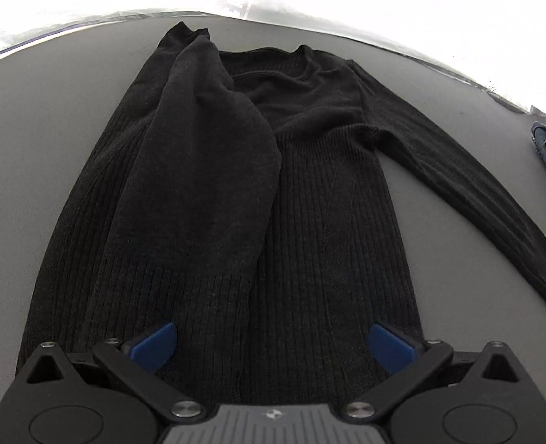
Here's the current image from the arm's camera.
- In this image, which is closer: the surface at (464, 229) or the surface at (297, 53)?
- The surface at (464, 229)
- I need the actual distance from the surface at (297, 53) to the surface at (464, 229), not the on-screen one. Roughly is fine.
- Approx. 31 centimetres
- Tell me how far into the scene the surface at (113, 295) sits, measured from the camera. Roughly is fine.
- Approx. 13 centimetres
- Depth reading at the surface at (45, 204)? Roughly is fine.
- Approx. 18 centimetres
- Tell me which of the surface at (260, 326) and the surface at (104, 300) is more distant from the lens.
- The surface at (260, 326)
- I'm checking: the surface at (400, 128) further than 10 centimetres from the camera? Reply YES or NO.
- YES
